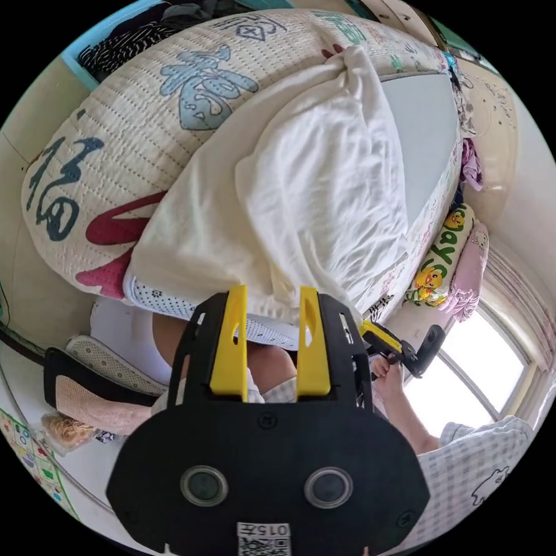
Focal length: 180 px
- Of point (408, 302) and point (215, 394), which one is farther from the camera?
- point (408, 302)
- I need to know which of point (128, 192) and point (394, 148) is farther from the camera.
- point (394, 148)
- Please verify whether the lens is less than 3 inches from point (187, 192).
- no
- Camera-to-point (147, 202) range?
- 5 inches
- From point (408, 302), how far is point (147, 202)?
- 81 inches
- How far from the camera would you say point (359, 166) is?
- 7 inches
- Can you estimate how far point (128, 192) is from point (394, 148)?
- 14 inches
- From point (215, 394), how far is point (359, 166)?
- 10 inches
